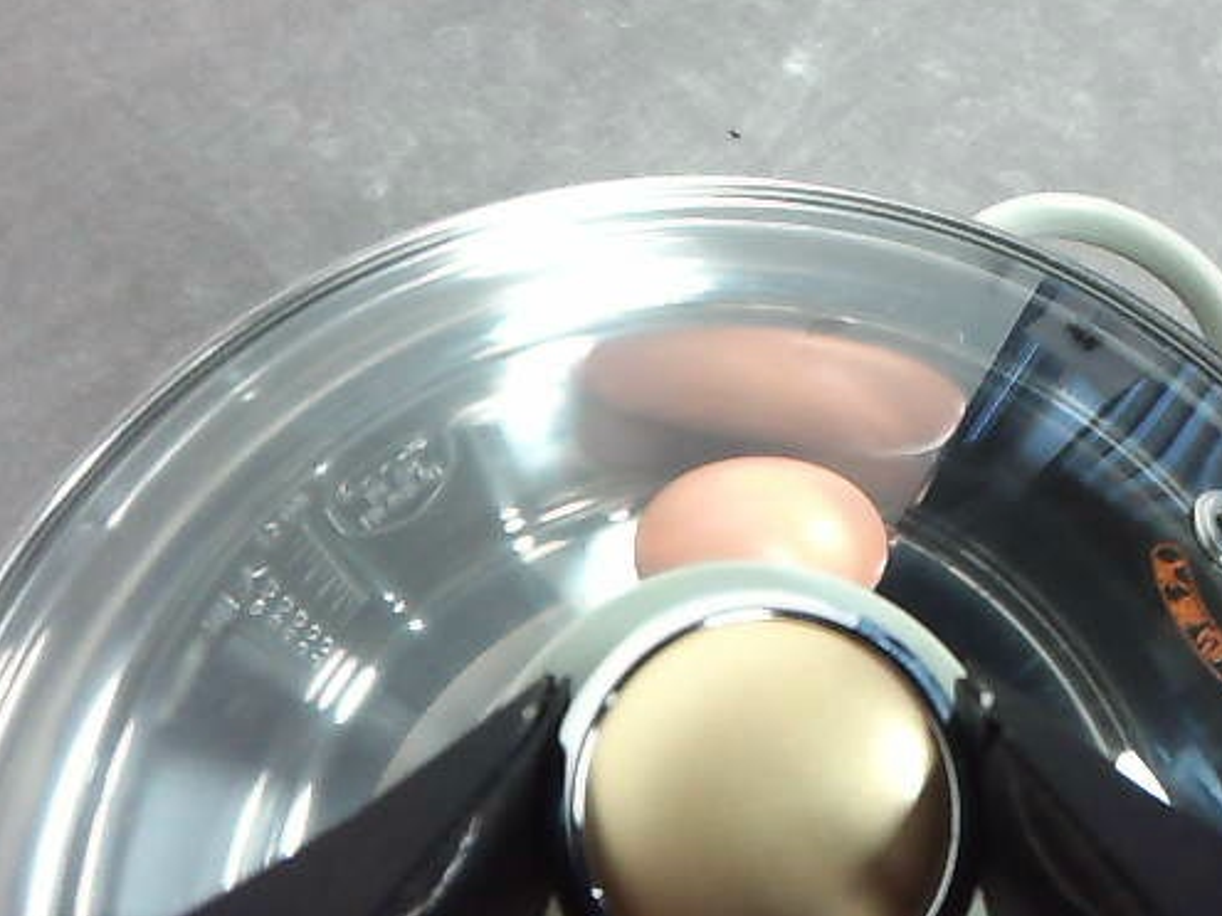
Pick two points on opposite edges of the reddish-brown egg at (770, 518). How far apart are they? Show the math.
Actual span ≈ 5.0 cm
Endpoints: (641, 513), (886, 524)
Span in the image = sqrt((886 - 641)^2 + (524 - 513)^2) = 245 px
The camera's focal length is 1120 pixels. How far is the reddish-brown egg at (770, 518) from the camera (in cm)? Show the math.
Distance from the camera = focal length * actual span / span in the image = 1120 * 5.0 / 245 = 22.9 cm
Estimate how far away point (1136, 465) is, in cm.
21.6
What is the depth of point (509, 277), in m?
0.210
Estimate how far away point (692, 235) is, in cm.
21.6
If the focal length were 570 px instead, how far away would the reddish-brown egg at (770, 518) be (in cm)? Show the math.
Distance from the camera = focal length * actual span / span in the image = 570 * 5.0 / 245 = 11.6 cm
